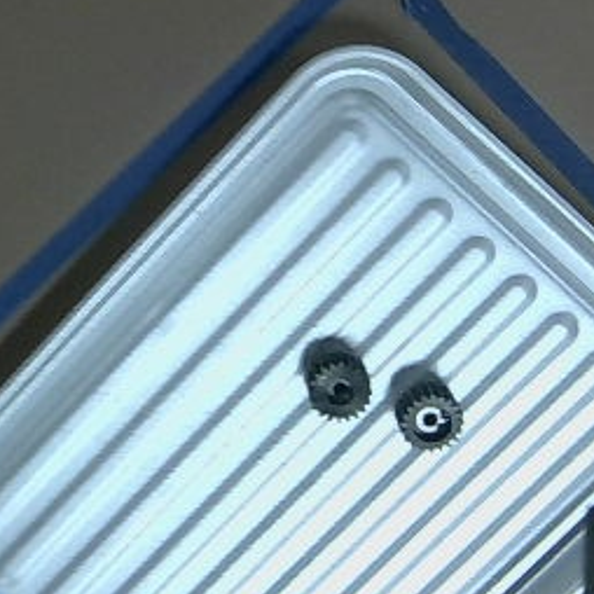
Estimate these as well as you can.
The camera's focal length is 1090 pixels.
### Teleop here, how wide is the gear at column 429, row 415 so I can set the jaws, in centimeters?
2.1 cm

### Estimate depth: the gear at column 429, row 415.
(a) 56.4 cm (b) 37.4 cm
b

